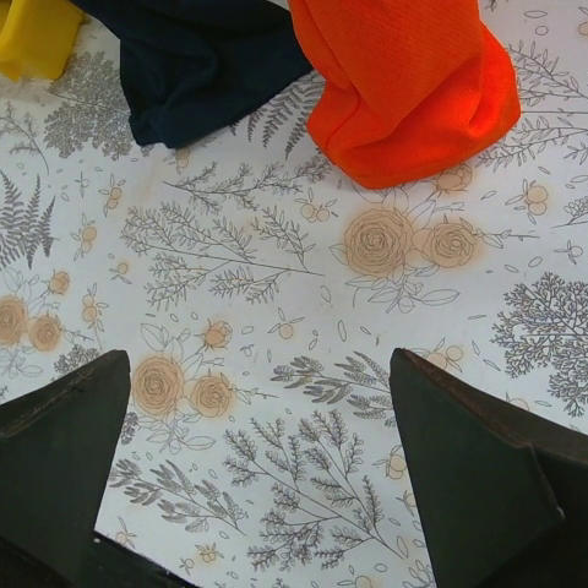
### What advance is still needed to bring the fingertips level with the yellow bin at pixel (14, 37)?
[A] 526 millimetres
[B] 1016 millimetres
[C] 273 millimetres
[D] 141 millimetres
[C]

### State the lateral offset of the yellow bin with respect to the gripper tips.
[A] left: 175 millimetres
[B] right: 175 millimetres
[A]

